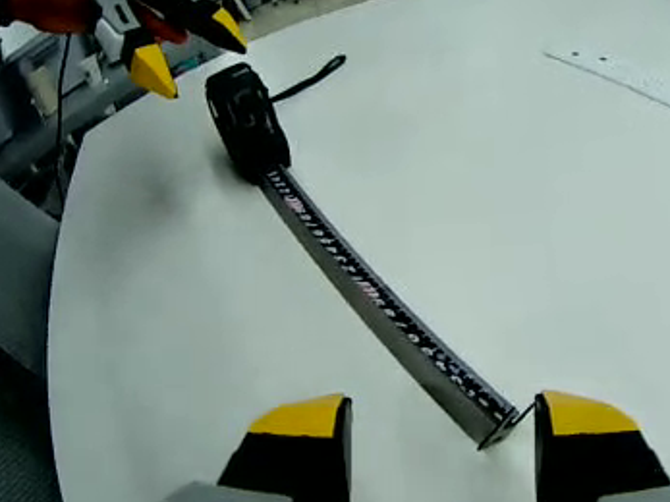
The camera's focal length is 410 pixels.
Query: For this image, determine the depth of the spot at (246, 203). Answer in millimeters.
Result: 322
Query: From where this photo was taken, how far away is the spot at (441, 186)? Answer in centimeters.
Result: 27.6
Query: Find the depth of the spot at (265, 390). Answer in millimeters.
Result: 210
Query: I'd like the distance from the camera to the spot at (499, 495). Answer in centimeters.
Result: 14.2
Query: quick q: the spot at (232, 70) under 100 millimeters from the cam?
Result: No
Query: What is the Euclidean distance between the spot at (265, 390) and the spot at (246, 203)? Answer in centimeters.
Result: 16.1
